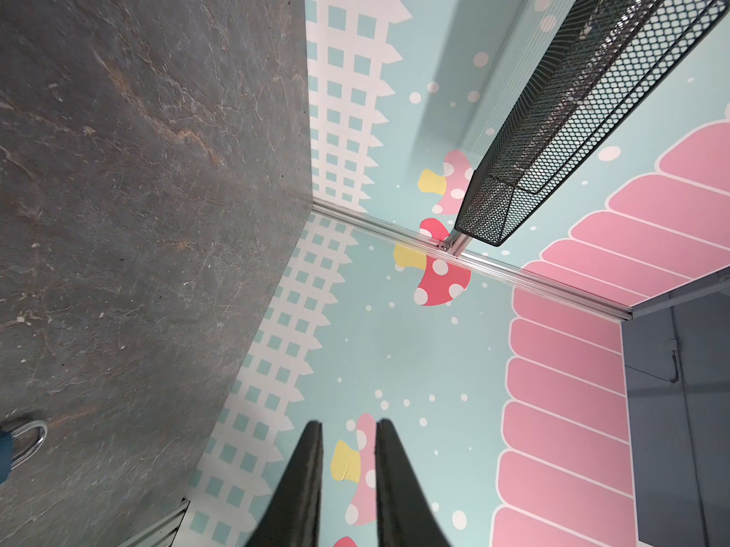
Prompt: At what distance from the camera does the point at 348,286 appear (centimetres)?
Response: Around 85.2 centimetres.

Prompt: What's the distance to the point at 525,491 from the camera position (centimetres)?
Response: Close to 71.2 centimetres.

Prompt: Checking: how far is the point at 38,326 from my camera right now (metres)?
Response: Depth: 0.204 metres.

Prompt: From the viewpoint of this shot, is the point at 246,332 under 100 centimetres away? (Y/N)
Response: Y

